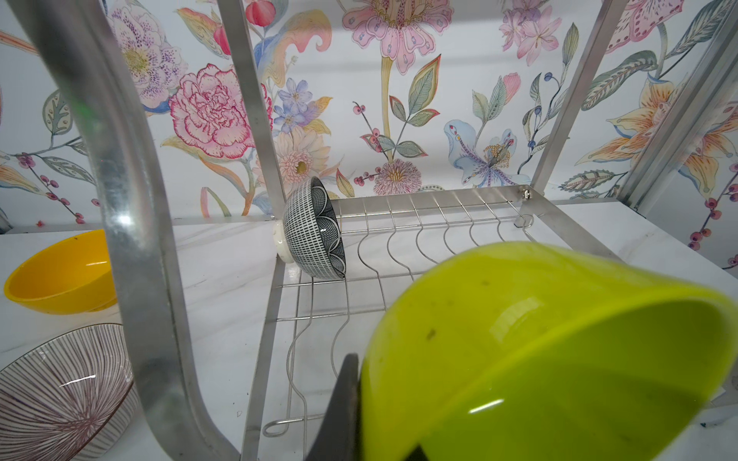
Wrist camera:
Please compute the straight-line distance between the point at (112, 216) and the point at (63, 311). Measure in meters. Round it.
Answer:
0.31 m
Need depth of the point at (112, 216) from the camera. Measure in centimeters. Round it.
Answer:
10 cm
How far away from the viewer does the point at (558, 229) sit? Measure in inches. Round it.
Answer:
14 in
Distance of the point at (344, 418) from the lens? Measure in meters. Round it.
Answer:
0.07 m
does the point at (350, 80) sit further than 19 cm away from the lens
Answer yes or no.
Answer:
yes
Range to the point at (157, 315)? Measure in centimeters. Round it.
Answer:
10 cm
